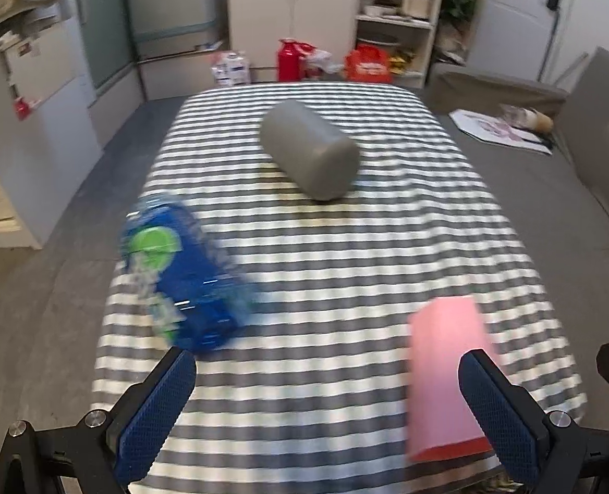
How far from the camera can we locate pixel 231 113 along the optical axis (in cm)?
44.2

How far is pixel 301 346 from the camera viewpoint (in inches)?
8.65

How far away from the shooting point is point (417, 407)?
0.513ft

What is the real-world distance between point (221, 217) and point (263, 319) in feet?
0.38

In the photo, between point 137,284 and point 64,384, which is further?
point 64,384

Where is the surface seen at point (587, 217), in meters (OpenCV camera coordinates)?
(0.767, -0.091, 0.620)

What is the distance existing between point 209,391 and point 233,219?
160 mm

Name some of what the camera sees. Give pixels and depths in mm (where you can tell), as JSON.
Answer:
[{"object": "fridge", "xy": [171, 3]}, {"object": "grey cylinder", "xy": [309, 149], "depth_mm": 275}, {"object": "pink faceted cup", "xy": [445, 380], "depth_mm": 153}, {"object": "checked table", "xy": [338, 242], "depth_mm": 281}, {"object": "blue bottle", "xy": [184, 268], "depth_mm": 184}]

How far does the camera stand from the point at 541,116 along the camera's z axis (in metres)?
0.84

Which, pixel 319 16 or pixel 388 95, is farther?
pixel 319 16

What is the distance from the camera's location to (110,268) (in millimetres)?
890

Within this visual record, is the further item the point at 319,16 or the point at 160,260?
the point at 319,16

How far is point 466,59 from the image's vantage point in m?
1.71

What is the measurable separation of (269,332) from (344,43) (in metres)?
1.85

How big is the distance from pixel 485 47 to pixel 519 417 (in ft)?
7.08

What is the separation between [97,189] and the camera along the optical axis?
1.15 m

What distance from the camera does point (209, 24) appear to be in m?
1.42

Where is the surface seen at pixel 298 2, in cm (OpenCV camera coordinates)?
(-6.0, -135.3, 139.1)
